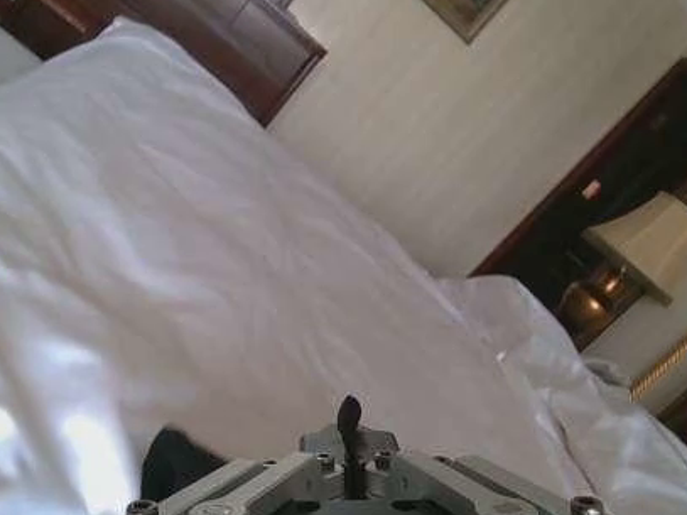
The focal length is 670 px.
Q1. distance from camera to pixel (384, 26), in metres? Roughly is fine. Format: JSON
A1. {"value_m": 3.5}

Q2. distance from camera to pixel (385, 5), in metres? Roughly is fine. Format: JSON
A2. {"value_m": 3.4}

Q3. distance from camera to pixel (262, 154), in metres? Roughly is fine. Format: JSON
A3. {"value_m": 1.3}

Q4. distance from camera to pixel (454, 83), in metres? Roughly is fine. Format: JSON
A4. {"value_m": 3.6}

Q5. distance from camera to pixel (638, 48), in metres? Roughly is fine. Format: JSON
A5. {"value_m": 3.7}

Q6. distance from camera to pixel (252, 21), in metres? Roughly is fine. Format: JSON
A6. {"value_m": 2.9}

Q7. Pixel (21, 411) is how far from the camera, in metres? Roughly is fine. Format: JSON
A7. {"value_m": 0.3}

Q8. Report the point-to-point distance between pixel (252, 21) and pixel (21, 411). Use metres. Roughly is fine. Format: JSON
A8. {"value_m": 2.9}

